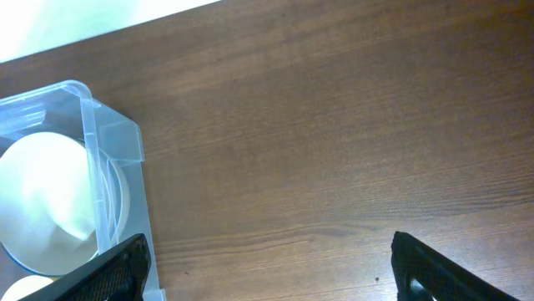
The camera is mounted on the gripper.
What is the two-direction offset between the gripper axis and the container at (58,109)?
left: 11.3 inches; down: 1.3 inches
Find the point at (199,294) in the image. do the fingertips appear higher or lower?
higher
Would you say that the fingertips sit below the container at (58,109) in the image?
yes
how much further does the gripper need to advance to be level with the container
11.3 inches
